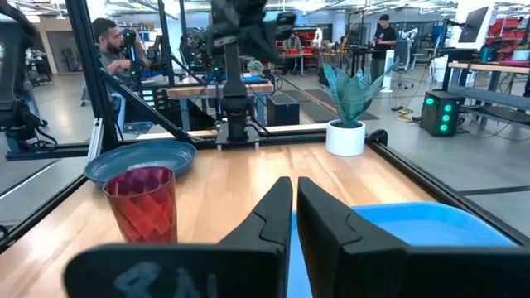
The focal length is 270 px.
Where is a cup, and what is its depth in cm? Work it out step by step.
Position in the image: (151, 214)
Edges: (111, 206), (174, 204)
Size in the image = √((174 - 111)² + (206 - 204)²) = 63 px
True size ≈ 7.2 cm
Depth = focal length · true size / size in the image = 270 · 7.2 / 63 = 30.9 cm
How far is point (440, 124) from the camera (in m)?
3.400
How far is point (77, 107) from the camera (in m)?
3.601
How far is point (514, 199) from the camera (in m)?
2.062
